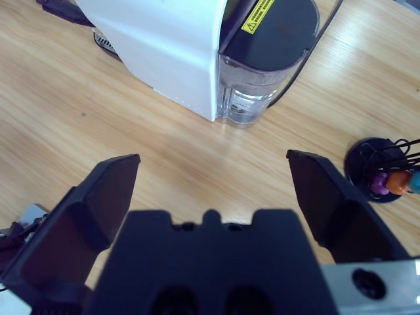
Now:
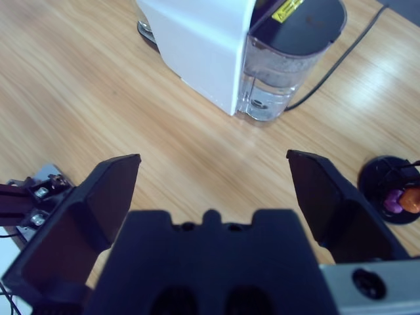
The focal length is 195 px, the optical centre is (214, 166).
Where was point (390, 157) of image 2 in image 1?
[372, 138]
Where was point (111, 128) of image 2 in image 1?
[89, 154]
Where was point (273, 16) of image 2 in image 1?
[243, 27]
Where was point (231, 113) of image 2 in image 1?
[212, 120]
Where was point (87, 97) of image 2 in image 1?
[56, 125]
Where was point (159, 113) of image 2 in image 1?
[137, 131]
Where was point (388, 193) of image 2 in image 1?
[374, 176]
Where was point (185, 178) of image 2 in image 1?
[177, 194]
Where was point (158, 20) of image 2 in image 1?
[116, 36]
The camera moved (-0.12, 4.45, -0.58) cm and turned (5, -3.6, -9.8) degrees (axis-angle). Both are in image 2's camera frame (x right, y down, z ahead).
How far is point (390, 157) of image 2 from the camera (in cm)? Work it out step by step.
Same point in image 1: (372, 138)
Lens distortion: small
With the camera's turn undone = (372, 138) rotated by (-5, 3.6, 9.8) degrees = (394, 184)
Disparity in y = 184 − 157 = 27 px
Pixels from centre = 184 − 166 = 18 px
Depth = (focal length × move down − pixels from centre × move ahead) ÷ disparity = (195 × 4.45 − 18 × (-0.58)) ÷ 27 = (867.75 − (-10.44)) ÷ 27 = 878.19 ÷ 27 = 32.5 cm
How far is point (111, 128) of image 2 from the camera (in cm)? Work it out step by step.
Same point in image 1: (89, 154)
Lens distortion: small
With the camera's turn undone = (89, 154) rotated by (-5, 3.6, 9.8) degrees = (109, 152)
Disparity in y = 152 − 128 = 24 px
Pixels from centre = 152 − 166 = -14 px
Depth = (focal length × move down − pixels from centre × move ahead) ÷ disparity = (195 × 4.45 − (-14) × (-0.58)) ÷ 24 = (867.75 − 8.12) ÷ 24 = 859.63 ÷ 24 = 35.8 cm
